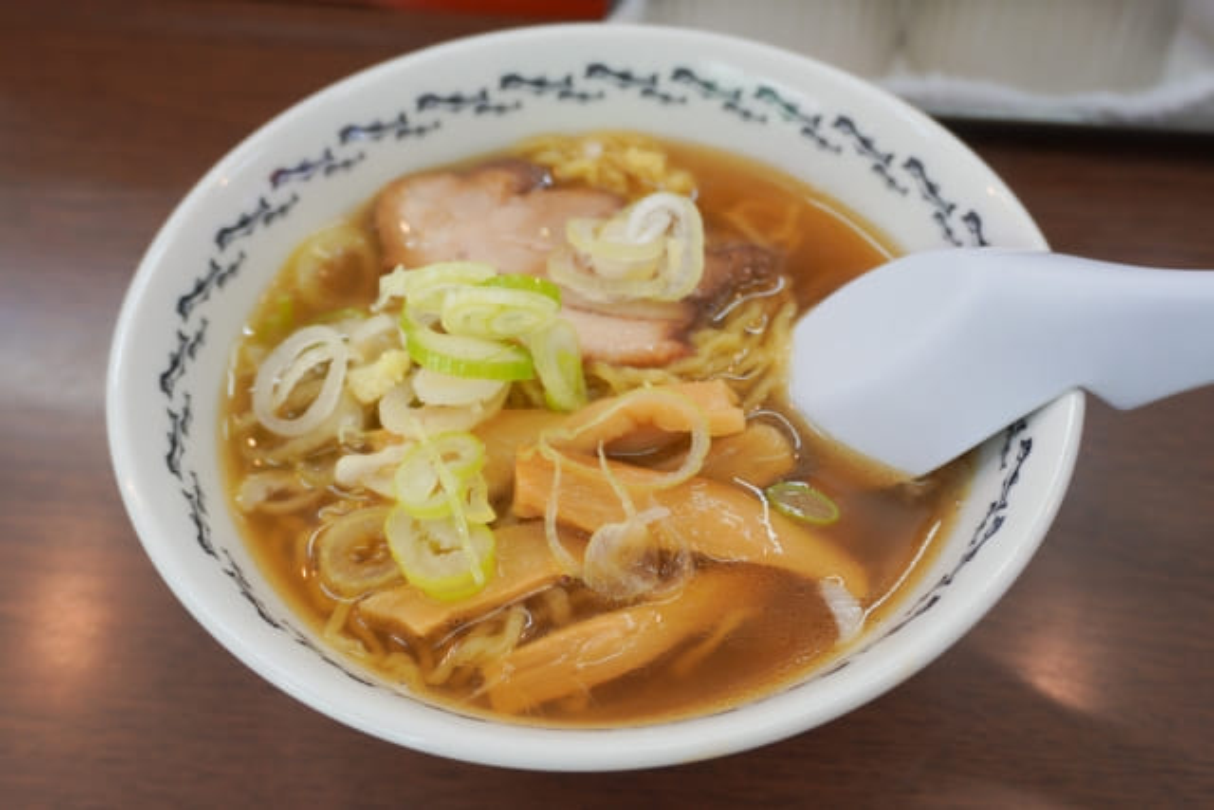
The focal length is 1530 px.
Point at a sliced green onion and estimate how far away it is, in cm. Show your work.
Location: (465, 353)
Edge pixels: (404, 336), (533, 372)
Apparent span = sqrt((533 - 404)^2 + (372 - 336)^2) = 134 px
True span ≈ 2.7 cm
Depth = focal length * true span / apparent span = 1530 * 2.7 / 134 = 30.8 cm
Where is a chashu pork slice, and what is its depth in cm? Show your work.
Location: (524, 243)
Edge pixels: (384, 190), (698, 308)
Apparent span = sqrt((698 - 384)^2 + (308 - 190)^2) = 335 px
True span ≈ 7.7 cm
Depth = focal length * true span / apparent span = 1530 * 7.7 / 335 = 35.2 cm
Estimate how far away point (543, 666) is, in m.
0.285
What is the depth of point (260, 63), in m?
0.431
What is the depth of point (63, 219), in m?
0.395
